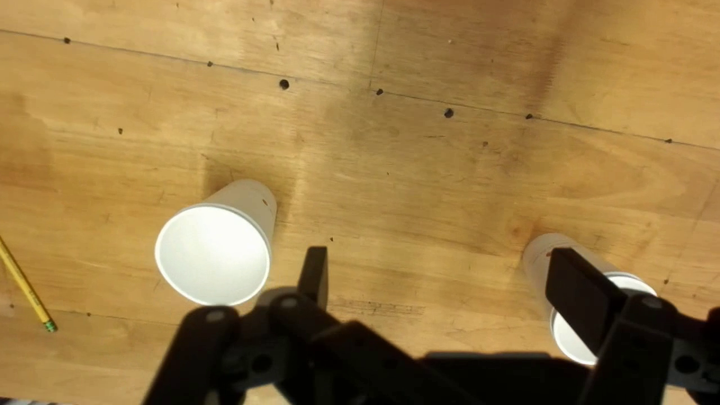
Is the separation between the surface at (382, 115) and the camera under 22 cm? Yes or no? No
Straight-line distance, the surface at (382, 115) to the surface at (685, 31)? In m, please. 0.279
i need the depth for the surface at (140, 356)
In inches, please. 20.1
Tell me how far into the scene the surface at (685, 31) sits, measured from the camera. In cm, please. 36.8
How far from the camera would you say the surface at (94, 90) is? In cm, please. 39.1
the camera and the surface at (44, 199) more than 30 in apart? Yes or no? No
